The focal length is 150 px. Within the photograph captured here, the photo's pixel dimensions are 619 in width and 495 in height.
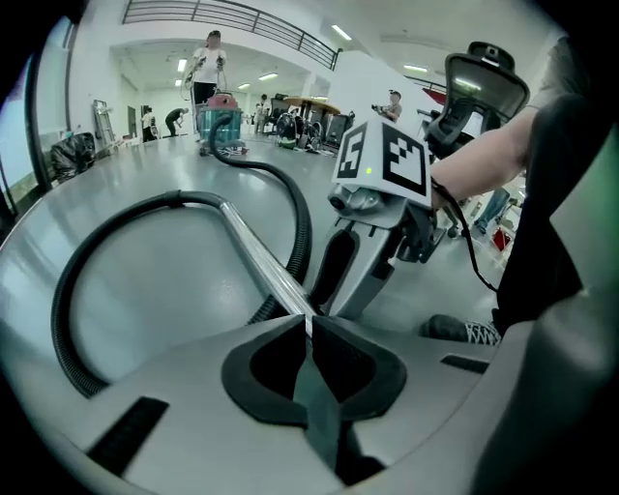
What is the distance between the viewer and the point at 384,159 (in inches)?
3.71

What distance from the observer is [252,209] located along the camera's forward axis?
40.9 centimetres

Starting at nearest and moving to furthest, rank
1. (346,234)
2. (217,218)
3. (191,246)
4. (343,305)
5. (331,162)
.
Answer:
(343,305) < (346,234) < (191,246) < (217,218) < (331,162)

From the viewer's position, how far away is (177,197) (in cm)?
32.7

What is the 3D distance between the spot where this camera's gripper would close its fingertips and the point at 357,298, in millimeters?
37

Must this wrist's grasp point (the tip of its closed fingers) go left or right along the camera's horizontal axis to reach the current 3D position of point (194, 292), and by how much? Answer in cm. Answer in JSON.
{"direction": "left", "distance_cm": 19.2}

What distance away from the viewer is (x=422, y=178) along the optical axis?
103 mm

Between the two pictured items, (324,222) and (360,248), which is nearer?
(360,248)

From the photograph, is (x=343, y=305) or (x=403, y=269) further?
(x=403, y=269)

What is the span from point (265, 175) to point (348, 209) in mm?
648

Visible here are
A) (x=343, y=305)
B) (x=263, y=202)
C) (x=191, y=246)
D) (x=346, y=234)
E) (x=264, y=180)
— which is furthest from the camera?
(x=264, y=180)

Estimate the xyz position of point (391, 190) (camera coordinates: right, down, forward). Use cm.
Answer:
(6.0, -4.0, 9.7)

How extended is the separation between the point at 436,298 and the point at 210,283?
0.506 m

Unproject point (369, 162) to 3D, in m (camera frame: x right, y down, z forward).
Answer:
(0.047, -0.064, 0.101)

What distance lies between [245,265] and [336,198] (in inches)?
7.91

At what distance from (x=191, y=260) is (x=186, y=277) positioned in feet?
0.132

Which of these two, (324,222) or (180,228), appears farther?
(324,222)

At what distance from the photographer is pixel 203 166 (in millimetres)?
650

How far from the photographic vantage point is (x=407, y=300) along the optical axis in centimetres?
27.8

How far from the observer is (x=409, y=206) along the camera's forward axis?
0.106 m

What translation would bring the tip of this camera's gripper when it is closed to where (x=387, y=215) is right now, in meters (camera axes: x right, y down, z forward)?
(0.059, -0.079, 0.007)

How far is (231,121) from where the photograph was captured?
79.0 centimetres

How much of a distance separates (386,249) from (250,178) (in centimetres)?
66.1

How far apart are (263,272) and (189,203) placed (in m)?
0.386

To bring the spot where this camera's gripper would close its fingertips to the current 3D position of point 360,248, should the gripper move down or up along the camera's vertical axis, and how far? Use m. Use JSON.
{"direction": "up", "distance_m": 0.049}

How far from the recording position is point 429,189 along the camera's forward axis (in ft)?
0.348

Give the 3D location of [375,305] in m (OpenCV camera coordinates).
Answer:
(0.124, 0.117, 0.252)
